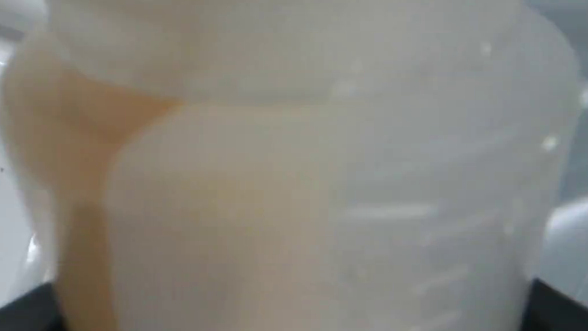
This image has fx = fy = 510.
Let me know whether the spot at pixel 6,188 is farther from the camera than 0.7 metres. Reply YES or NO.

NO.

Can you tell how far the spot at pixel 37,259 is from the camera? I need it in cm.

I'd say 33.7 centimetres.

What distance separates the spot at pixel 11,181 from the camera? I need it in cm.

Roughly 29.3 centimetres.

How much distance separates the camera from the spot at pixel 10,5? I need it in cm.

That's 24.7 centimetres.

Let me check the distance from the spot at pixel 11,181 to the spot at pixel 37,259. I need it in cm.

I get 6.9 centimetres.

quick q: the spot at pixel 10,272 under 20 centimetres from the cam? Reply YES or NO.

NO.

